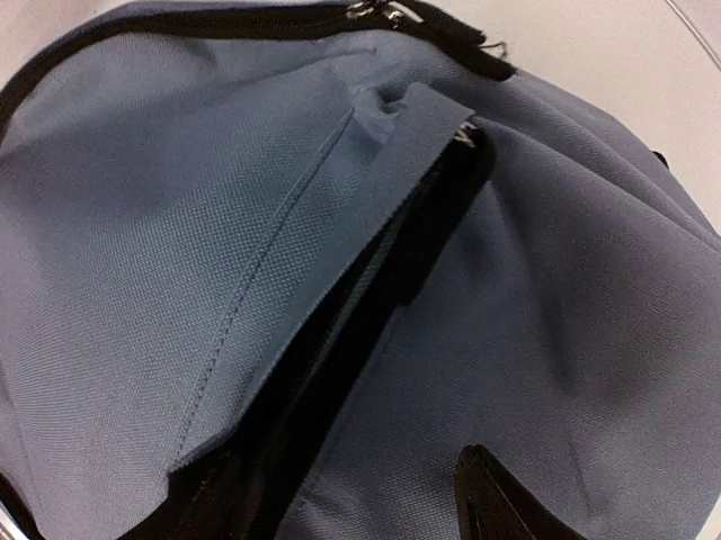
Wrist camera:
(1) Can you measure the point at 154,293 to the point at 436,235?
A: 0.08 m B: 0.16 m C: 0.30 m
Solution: A
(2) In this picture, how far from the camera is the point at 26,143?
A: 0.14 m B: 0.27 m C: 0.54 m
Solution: A
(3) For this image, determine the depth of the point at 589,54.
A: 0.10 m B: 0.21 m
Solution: B
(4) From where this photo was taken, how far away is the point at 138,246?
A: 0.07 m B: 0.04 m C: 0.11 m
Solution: C
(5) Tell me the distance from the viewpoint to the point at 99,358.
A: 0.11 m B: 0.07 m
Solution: A
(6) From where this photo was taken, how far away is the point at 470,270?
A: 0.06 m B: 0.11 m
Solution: B
